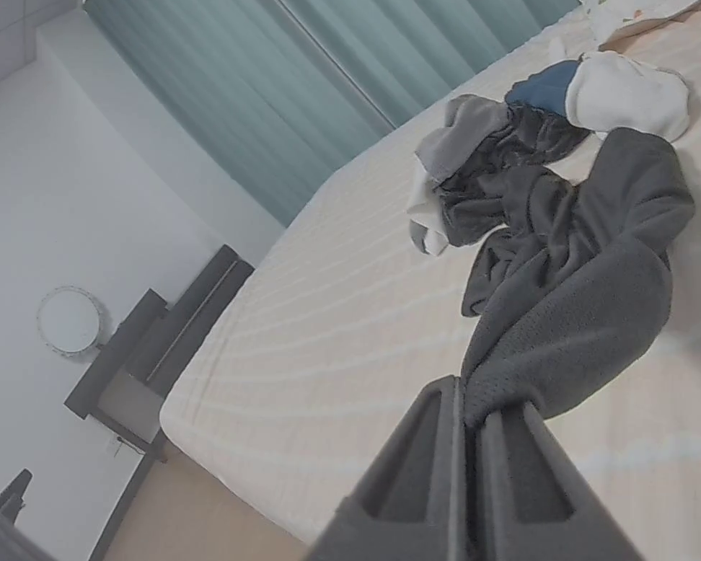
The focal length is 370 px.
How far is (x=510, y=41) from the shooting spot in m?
1.323

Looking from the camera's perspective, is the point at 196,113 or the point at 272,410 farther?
the point at 196,113

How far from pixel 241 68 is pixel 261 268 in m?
1.416

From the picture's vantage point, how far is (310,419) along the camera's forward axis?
0.569 metres

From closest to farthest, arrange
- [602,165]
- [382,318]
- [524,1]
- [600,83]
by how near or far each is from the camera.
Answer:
[602,165], [600,83], [382,318], [524,1]

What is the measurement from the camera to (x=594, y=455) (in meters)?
0.219

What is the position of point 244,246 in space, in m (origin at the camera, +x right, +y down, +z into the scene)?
(-0.882, -0.258, 3.165)

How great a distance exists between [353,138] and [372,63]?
54.6cm

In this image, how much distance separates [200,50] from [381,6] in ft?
4.661

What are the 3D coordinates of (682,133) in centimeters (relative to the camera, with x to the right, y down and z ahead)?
(36.1, -14.7, 28.1)

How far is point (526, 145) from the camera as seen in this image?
0.472 metres

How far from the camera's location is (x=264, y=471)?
57.6 centimetres

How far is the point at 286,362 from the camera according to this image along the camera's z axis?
780 mm

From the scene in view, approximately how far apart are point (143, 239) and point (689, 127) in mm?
3370

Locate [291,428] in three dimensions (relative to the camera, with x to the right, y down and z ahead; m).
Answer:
(-0.097, 0.228, 0.596)

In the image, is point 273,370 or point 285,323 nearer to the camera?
point 273,370

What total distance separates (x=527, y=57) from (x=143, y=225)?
3.027 metres

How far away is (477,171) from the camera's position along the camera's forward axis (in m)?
0.519

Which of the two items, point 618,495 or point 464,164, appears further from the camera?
point 464,164

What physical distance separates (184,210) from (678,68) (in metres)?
3.194

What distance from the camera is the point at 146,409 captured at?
284.4cm

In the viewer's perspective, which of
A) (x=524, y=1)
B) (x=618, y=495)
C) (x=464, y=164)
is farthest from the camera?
(x=524, y=1)

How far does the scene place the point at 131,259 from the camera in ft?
9.541
